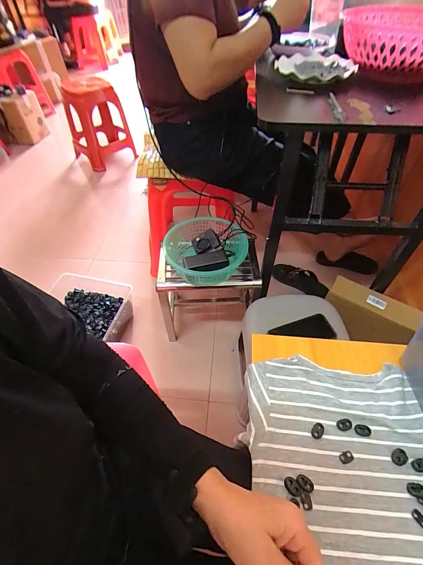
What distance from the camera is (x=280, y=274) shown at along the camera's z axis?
1.249m

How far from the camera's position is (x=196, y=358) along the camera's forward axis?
1.070 meters

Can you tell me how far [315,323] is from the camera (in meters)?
0.767

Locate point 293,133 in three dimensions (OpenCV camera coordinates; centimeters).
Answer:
(19.5, -35.1, 67.9)

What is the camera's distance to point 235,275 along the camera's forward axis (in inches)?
34.91

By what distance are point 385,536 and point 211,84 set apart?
0.961 m

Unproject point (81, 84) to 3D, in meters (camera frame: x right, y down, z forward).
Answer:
(-0.855, -1.300, 1.885)

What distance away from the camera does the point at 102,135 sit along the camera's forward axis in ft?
7.080

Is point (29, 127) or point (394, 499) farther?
point (29, 127)

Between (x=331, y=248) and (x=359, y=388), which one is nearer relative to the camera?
(x=359, y=388)

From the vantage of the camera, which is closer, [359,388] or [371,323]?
[359,388]

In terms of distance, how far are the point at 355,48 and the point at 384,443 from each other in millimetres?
836

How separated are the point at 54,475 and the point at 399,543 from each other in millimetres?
408

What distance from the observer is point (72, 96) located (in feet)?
5.871

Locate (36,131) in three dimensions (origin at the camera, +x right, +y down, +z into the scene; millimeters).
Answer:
(-1371, -1185, 2247)

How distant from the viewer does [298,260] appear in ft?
4.630

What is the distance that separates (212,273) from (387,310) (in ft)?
1.764

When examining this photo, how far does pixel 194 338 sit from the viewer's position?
3.621ft

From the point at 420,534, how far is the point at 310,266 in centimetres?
115.8

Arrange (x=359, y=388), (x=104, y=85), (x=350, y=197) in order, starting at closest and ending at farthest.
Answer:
1. (x=359, y=388)
2. (x=350, y=197)
3. (x=104, y=85)

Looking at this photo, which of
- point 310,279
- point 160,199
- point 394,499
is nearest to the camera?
point 394,499

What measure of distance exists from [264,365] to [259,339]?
0.058 metres

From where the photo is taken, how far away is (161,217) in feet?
3.717
